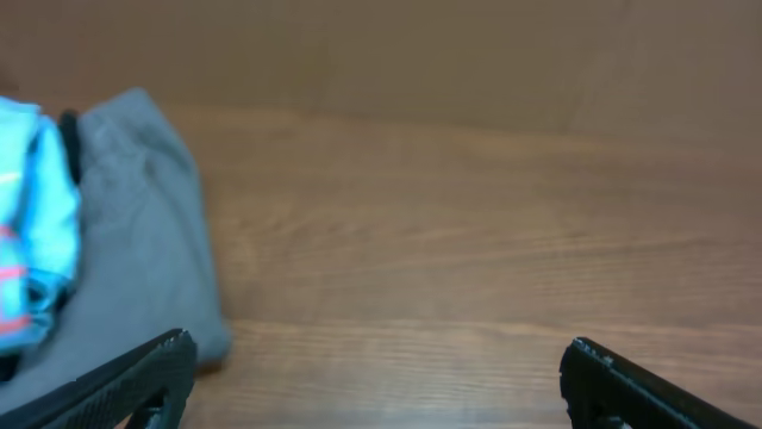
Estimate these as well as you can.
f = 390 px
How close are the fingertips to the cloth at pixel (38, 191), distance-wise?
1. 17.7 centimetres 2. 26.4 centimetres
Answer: 2. 26.4 centimetres
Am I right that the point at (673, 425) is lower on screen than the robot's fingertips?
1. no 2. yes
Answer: 2. yes
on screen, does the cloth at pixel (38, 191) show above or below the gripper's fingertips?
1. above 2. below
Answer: 1. above
